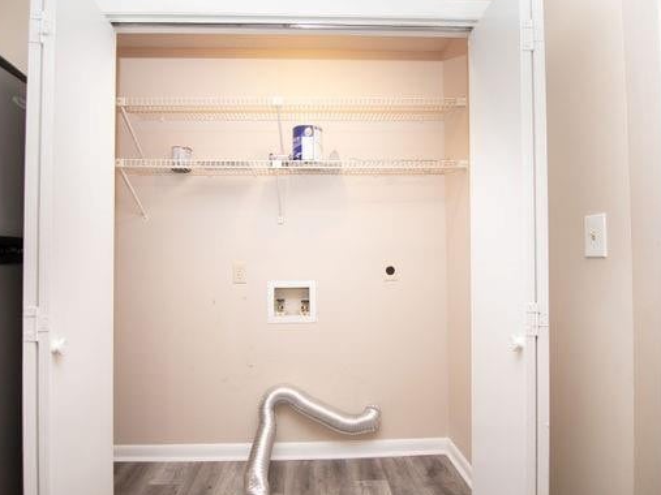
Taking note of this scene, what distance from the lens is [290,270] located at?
1.94 meters

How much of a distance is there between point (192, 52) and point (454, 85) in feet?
5.30

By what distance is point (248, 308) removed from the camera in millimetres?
1922

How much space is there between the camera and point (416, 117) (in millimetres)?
1983

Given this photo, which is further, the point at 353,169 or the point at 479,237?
the point at 353,169

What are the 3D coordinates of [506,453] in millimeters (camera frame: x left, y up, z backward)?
(-563, -666, -1038)

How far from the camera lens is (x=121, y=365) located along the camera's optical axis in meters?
1.84

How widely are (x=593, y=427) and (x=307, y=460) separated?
149cm

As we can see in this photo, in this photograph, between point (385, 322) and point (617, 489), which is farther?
point (385, 322)

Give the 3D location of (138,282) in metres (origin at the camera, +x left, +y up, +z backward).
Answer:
(1.18, -0.21, -1.87)

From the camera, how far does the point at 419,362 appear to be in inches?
78.5

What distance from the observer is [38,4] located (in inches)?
34.2

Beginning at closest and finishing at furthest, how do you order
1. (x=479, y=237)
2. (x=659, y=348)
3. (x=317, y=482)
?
(x=659, y=348) → (x=479, y=237) → (x=317, y=482)

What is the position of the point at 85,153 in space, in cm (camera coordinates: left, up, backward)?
(85, 33, -104)

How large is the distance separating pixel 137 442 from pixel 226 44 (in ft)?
8.10

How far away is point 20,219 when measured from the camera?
1074 millimetres

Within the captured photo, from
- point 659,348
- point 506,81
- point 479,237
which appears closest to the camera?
point 659,348

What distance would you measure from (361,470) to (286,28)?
2259 mm

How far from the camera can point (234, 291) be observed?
75.4 inches

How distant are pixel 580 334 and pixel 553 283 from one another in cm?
18

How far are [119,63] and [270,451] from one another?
8.00ft

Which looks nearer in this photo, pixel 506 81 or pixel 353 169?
pixel 506 81

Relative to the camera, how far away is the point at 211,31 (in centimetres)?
127
